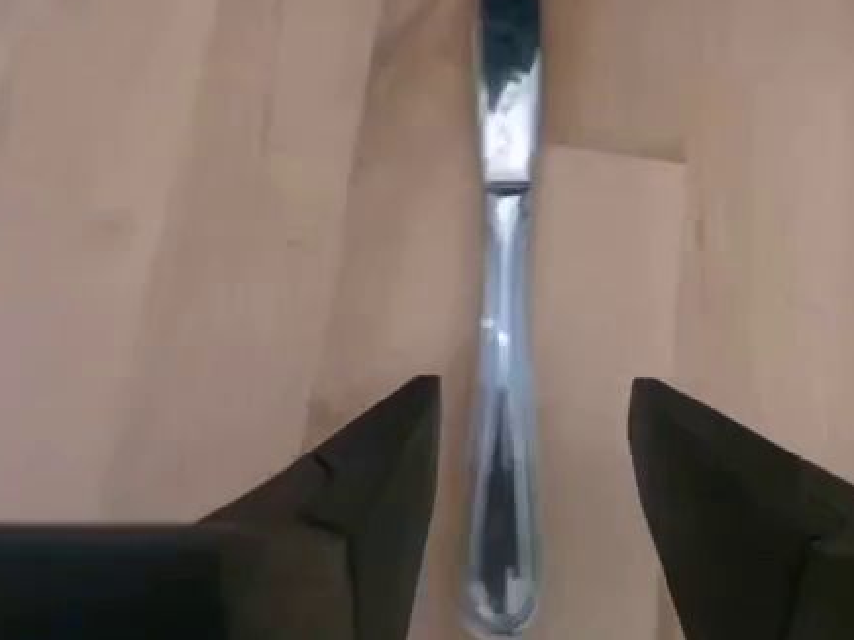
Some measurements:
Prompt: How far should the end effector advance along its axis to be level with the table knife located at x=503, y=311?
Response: 59 millimeters

